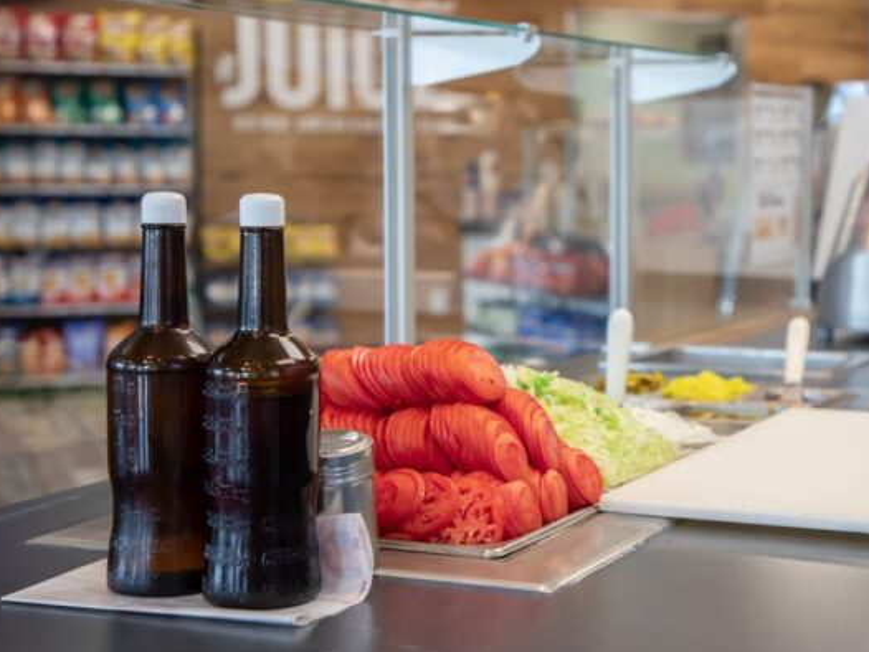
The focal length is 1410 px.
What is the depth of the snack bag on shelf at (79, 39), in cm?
674.2
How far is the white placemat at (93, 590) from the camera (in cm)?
96.3
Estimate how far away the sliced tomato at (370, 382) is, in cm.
118.3
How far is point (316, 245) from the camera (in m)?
6.97
